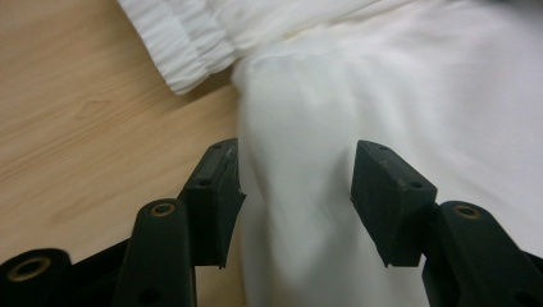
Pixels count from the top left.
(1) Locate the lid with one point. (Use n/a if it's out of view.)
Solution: n/a
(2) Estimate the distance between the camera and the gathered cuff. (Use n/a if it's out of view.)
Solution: 16.7 cm
